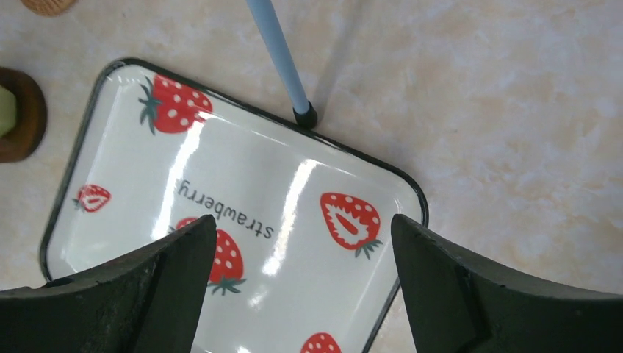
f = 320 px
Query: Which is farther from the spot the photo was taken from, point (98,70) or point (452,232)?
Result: point (98,70)
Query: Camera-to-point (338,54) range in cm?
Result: roughly 29.0 centimeters
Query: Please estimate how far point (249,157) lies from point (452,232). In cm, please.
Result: roughly 19.7 centimeters
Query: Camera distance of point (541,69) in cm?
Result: roughly 25.7 centimeters
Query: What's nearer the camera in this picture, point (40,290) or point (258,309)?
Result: point (40,290)
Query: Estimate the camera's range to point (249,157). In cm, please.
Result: roughly 30.8 centimeters
